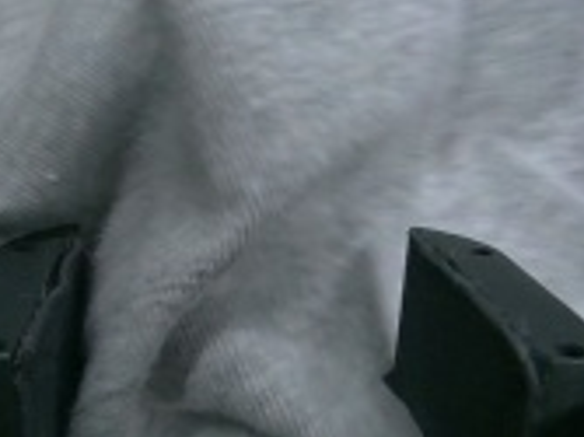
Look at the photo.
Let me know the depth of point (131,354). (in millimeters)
91mm.
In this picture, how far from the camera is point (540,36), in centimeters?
14.5cm.
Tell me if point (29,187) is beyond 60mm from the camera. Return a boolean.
True
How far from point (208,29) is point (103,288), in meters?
0.036m.
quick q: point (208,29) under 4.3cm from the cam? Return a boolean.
False
